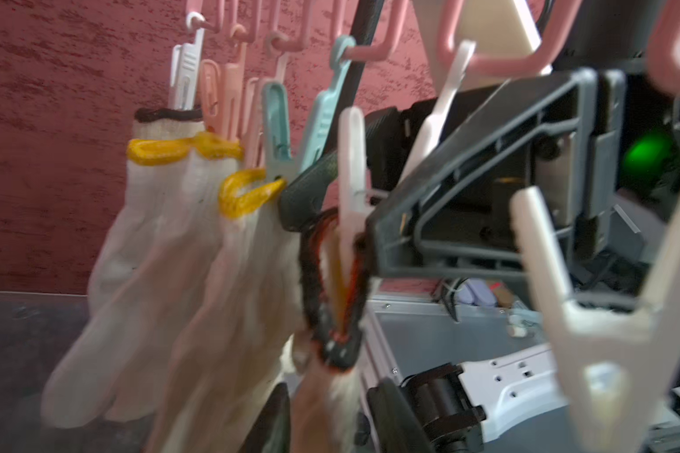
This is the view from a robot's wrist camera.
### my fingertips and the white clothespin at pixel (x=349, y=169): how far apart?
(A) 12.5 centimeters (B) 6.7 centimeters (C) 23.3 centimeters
(B) 6.7 centimeters

